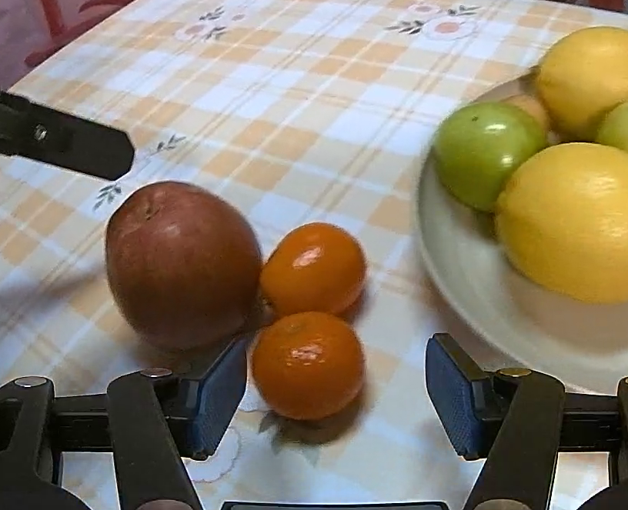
> how far past the spot at [359, 369] is the spot at [489, 227], depth-wise
Answer in cm. Number only.
4.5
> how far past the spot at [345, 281] is the spot at [329, 200], depth-wise
Answer in cm. Number only.
6.2
> how far past the spot at [558, 87] is the spot at [208, 35], depth-wise
Answer in cm. Number only.
20.8
> From the viewpoint of this shot, is the spot at [287, 306] under 9 centimetres away?
Nope
